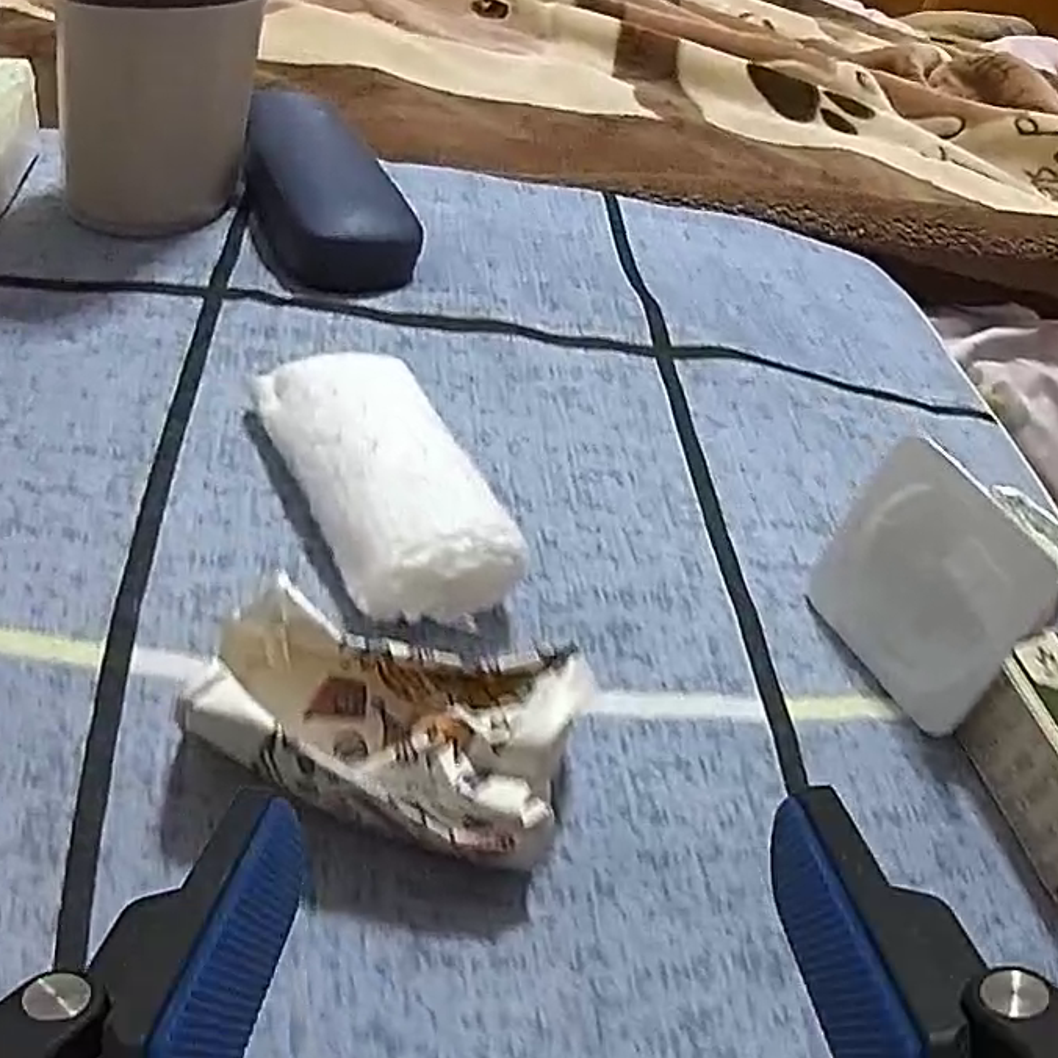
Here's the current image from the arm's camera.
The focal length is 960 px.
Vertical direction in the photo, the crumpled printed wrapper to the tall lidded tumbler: up.
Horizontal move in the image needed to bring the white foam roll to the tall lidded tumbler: left.
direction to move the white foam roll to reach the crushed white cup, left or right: right
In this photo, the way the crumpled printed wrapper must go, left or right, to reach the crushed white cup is right.
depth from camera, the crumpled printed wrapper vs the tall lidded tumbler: closer
